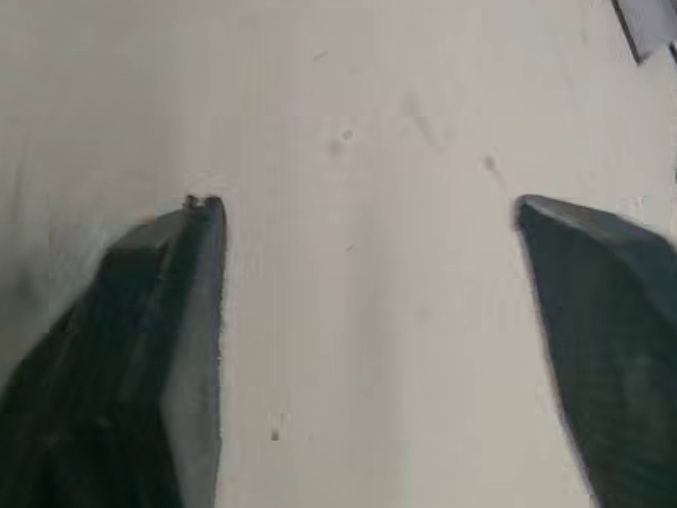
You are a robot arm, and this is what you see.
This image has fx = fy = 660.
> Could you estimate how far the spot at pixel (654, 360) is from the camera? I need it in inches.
Looks like 2.7 in.
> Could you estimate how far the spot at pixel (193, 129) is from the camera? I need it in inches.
Looks like 5.3 in.
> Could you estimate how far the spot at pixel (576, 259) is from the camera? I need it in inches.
Looks like 3.3 in.
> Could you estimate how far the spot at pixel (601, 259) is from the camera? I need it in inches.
Looks like 3.1 in.
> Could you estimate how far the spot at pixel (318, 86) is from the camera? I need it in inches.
Looks like 7.1 in.
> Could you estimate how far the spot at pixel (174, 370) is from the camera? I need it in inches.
Looks like 2.4 in.
